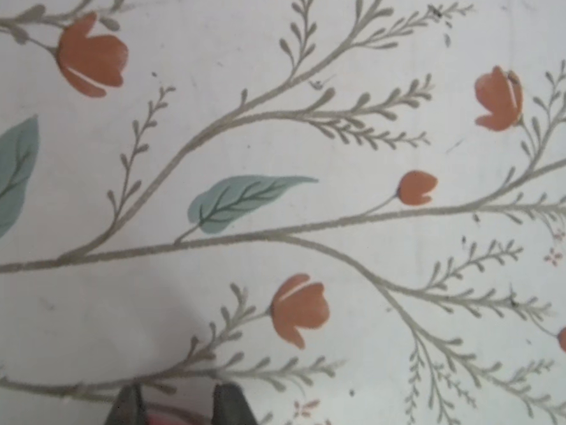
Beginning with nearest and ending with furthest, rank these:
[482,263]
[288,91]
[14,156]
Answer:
1. [14,156]
2. [288,91]
3. [482,263]

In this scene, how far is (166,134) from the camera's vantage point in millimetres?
94

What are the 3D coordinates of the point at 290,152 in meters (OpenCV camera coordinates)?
(0.001, -0.014, 0.106)

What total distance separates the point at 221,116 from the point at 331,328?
56 millimetres

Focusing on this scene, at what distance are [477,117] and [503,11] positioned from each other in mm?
28

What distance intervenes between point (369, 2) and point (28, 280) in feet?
0.335

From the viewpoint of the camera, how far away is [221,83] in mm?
98

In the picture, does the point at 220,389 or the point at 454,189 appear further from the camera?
the point at 454,189

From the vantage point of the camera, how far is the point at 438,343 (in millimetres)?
125

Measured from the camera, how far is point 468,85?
12.3 centimetres

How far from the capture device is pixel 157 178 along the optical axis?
94mm

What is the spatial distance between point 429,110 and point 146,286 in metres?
0.082

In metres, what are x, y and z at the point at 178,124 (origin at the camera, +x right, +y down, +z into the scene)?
(-0.024, -0.019, 0.095)

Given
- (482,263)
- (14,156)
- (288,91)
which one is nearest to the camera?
(14,156)

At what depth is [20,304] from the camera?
8.5 cm

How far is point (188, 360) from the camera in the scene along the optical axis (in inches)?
3.96

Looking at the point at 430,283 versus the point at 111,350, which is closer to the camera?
the point at 111,350

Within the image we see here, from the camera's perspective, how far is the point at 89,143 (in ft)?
0.287

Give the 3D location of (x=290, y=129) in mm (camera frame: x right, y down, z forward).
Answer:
(1, -19, 105)

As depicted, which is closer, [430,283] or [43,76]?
[43,76]

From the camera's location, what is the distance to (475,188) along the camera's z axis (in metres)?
0.126

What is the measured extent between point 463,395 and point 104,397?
0.301 feet

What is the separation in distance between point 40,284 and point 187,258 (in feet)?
0.107
